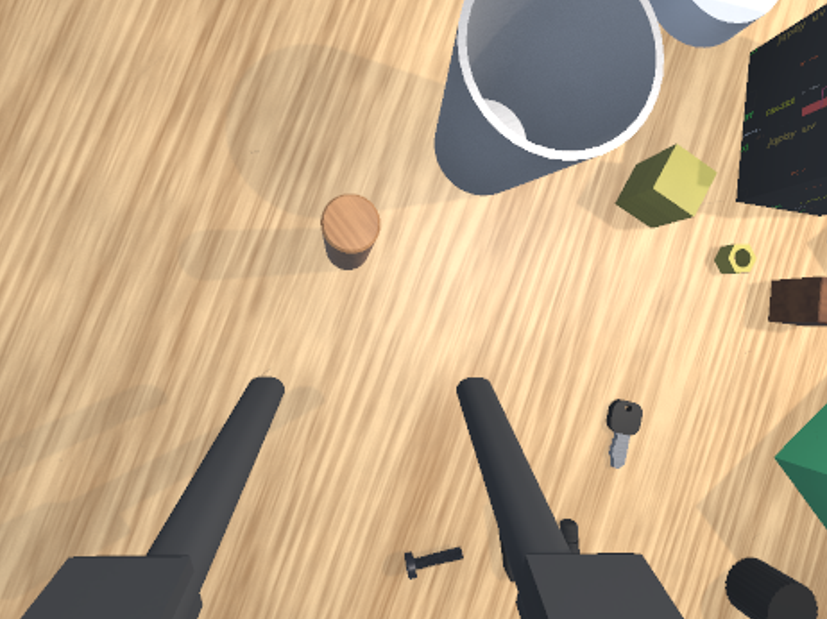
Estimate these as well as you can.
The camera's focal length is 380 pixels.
Question: Alignment to the block at pixel <809, 301>, two components please: lateral and vertical. (Unit: cm) Use signs: + is right and down.
Answer: [+23.6, -0.8]

Question: To aim straight at the cylinder, how far up or down in the gripper's own frame should the gripper travel? (Unit: cm) Use signs: + is down.
Answer: -5.6

Question: Lateral shift needed to align the end effector with the bolt? (Unit: cm) Positive means right.
Answer: +2.8

Question: camera image wise should i go up or down to be aiming at the key
Answer: down

Question: Say how far the tool tip is from the cube at pixel <666, 186>. (Unit: cm)
Answer: 17.6

Question: I'm trying to aim at pixel <260, 27> — tell me the sideways and up/down shift. (Unit: cm) Use signs: + is right and down.
Answer: [-5.5, -14.0]

